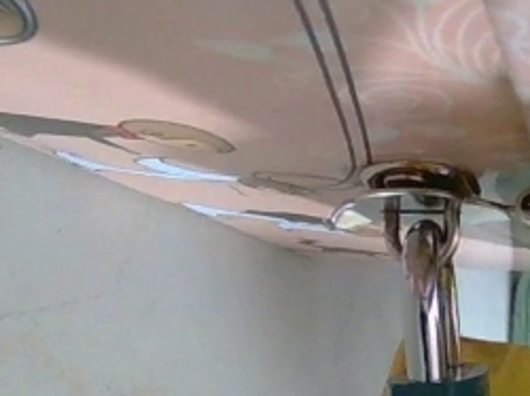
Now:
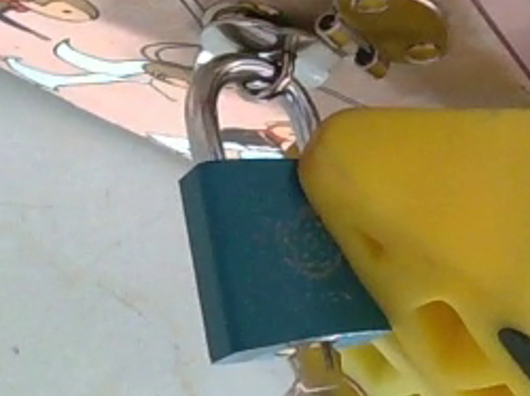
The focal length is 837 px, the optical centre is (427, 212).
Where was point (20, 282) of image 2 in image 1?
out of view
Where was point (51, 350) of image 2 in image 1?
out of view
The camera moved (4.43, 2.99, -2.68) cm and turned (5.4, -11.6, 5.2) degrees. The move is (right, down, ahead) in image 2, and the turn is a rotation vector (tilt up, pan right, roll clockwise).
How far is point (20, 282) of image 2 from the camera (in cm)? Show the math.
In image 1: out of view, so can't triangulate
Estimated depth ≈ 14.7 cm
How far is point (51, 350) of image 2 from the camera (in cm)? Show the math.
In image 1: out of view, so can't triangulate
Estimated depth ≈ 15.2 cm
